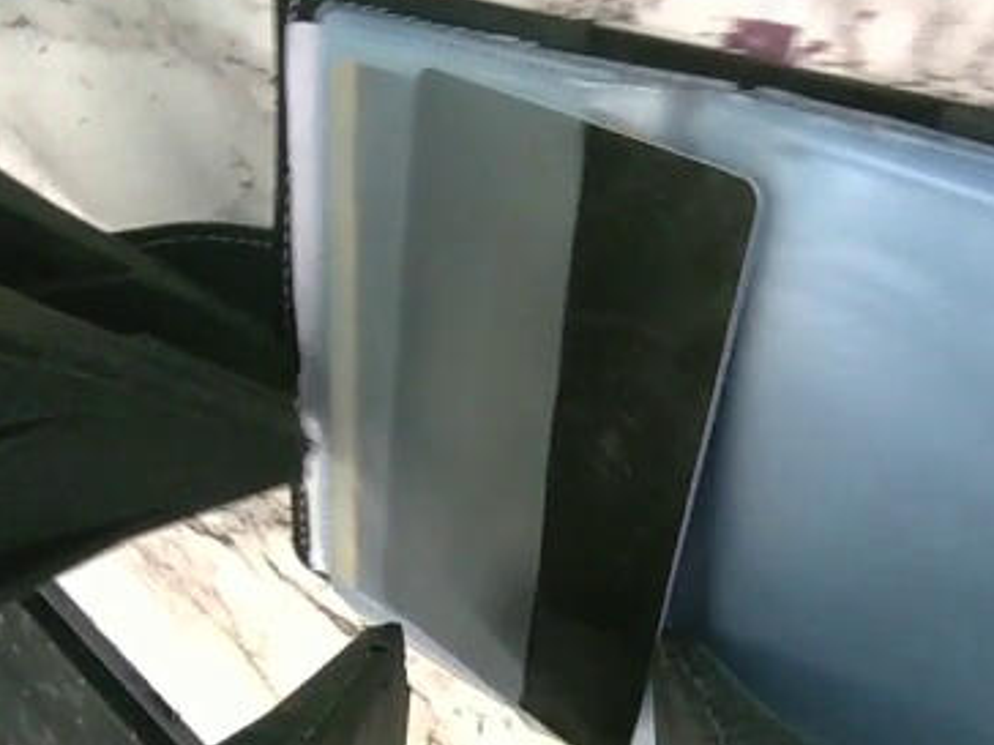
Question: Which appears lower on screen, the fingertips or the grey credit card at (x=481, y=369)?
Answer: the fingertips

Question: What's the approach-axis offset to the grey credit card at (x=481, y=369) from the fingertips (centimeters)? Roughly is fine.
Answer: 3

